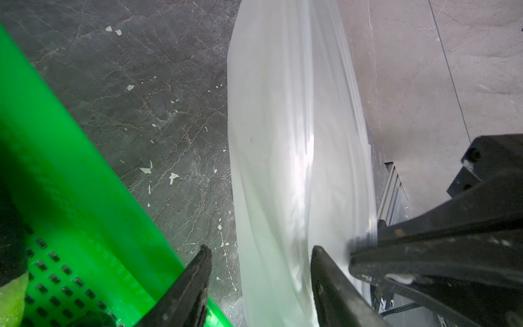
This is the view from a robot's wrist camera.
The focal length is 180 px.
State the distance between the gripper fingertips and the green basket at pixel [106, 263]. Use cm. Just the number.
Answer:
12.1
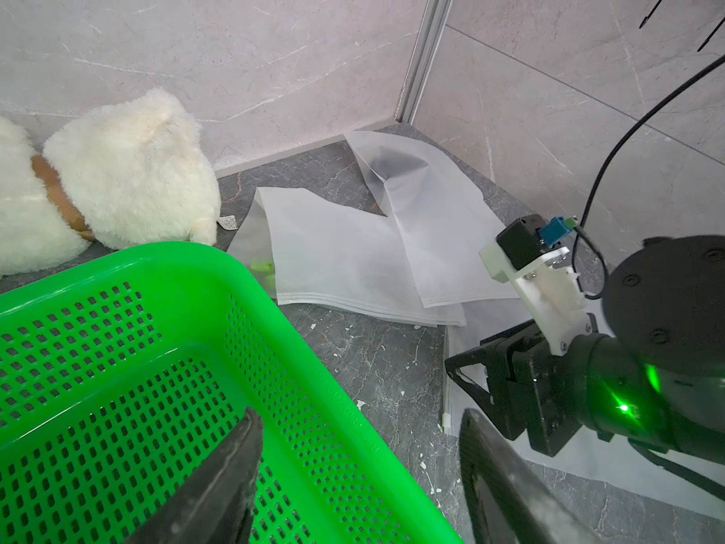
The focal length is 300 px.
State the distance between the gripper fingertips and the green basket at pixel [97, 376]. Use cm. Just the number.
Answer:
26.1
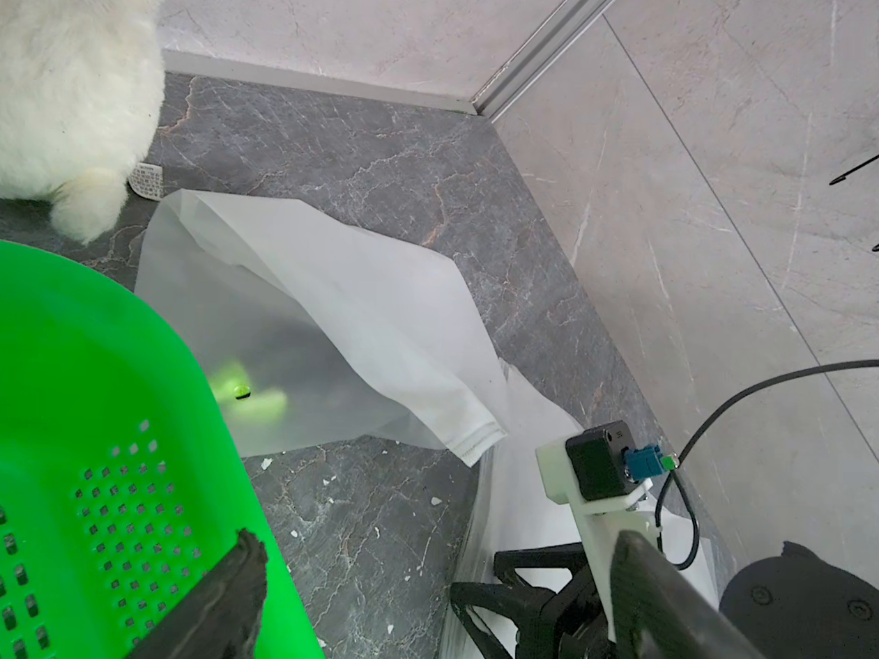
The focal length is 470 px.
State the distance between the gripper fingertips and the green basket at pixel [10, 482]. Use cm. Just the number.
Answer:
19.4
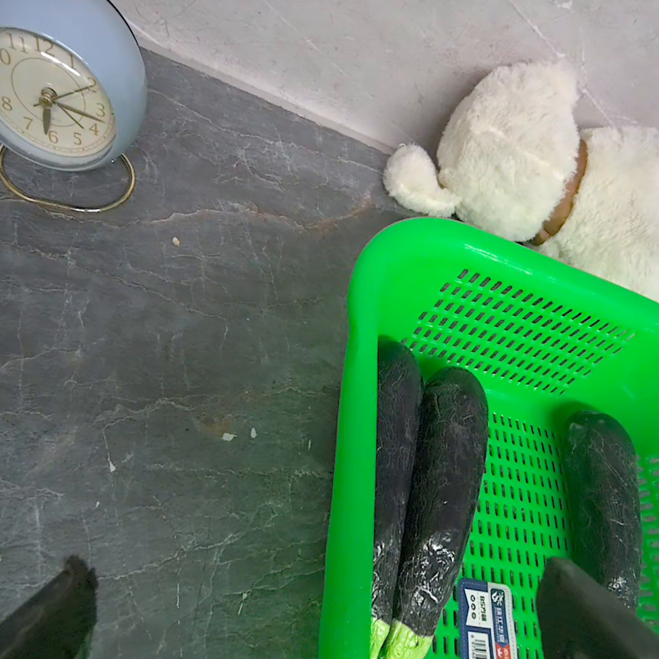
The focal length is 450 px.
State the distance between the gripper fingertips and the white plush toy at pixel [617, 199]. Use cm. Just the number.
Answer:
37.3
